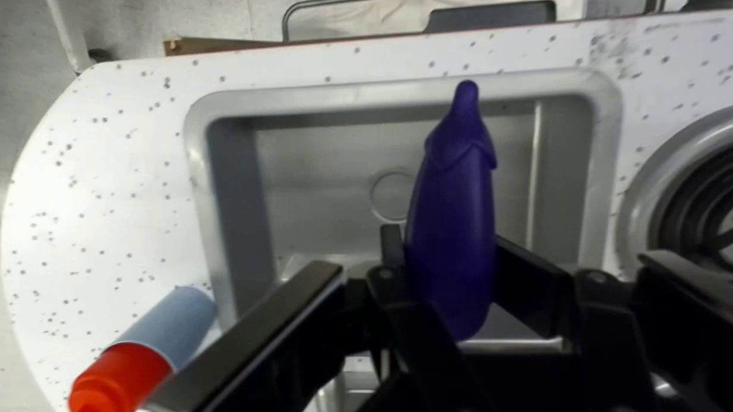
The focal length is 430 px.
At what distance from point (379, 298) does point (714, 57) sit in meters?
0.228

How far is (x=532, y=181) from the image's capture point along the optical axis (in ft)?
1.049

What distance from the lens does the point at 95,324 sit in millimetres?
324

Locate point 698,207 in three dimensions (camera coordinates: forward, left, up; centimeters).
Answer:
(23.7, -18.2, -0.1)

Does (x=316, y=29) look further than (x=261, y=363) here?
Yes

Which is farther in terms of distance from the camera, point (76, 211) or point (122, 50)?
point (122, 50)

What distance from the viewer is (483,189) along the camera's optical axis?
139 mm

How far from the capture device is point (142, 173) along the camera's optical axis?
0.274 metres

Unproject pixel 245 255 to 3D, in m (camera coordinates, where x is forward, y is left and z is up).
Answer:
(0.300, 0.083, -0.034)

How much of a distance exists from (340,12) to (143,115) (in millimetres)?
179

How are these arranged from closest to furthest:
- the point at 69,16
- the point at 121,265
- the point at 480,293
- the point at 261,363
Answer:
1. the point at 261,363
2. the point at 480,293
3. the point at 121,265
4. the point at 69,16

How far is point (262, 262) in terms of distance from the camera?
0.323 metres

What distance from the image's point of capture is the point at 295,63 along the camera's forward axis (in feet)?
0.791

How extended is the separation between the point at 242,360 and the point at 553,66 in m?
0.214

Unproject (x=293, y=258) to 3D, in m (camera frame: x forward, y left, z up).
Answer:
(0.347, 0.058, -0.042)

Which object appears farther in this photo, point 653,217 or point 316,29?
point 316,29

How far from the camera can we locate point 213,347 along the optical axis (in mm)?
94

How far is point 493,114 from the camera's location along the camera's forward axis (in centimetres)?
30.8

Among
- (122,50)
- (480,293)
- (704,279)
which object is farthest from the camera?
(122,50)

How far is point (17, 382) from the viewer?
110.7cm

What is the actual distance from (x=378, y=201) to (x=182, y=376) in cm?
25.3

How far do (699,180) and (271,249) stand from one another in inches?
10.96

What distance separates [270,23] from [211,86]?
0.554 metres
